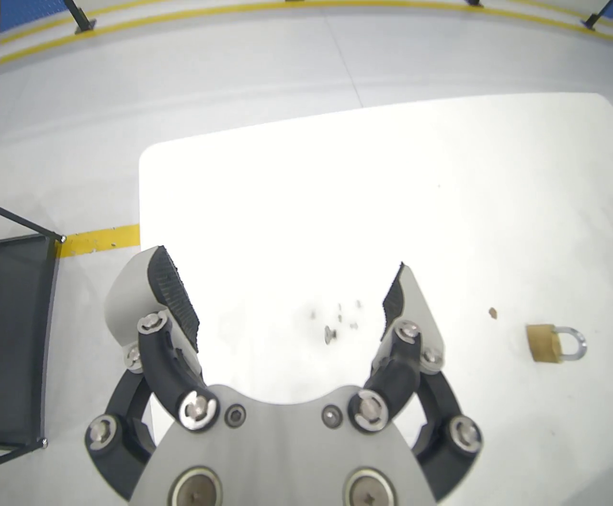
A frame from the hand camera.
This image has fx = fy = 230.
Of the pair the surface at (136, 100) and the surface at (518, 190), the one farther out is the surface at (136, 100).
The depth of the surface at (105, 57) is 1287 millimeters.
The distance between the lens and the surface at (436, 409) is 74 millimeters.
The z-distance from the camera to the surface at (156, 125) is 1136 millimeters.
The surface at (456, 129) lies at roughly 366 millimeters from the camera.
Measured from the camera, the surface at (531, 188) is 334 millimeters away.
